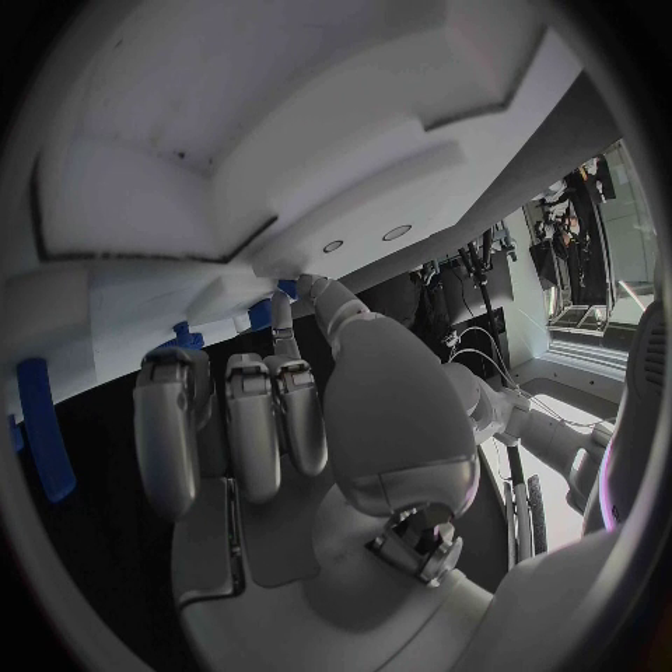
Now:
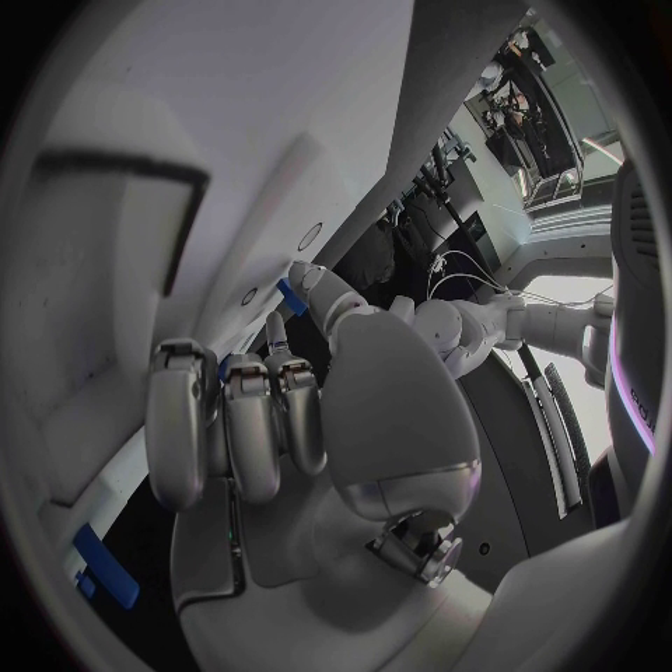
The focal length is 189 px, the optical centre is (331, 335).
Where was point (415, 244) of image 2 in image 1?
[437, 311]
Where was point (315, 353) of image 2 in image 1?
[314, 363]
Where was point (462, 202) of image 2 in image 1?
[493, 292]
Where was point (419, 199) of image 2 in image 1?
[458, 270]
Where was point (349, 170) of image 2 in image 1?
[454, 198]
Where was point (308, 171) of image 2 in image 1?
[448, 174]
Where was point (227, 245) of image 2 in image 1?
[369, 178]
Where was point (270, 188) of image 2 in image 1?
[425, 162]
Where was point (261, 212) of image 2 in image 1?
[407, 174]
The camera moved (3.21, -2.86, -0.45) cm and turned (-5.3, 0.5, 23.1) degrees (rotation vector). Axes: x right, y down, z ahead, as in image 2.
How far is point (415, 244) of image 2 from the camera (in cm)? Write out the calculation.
Match in image 1: (437, 311)
Lens distortion: too large to triangulate
Depth: about 219.0 cm
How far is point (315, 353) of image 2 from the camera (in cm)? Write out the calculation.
Match in image 1: (314, 363)
Lens distortion: small
With the camera's turn undone = (314, 363) rotated by (5.3, -0.5, -23.1) degrees = (321, 350)
Shift in x = 321 - 315 = 6 px, too small to triangulate
Depth: about 142.7 cm
